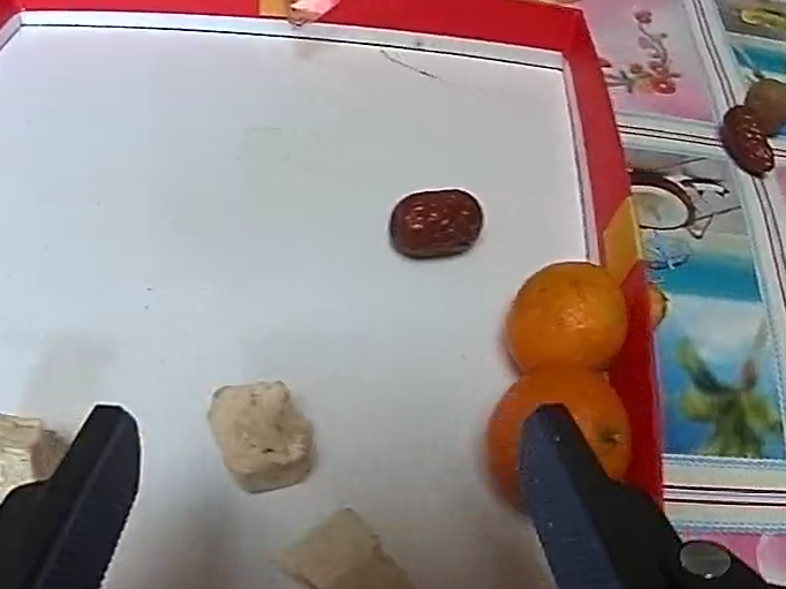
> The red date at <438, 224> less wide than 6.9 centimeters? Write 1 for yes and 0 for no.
1
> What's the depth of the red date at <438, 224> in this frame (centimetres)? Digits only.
20.1
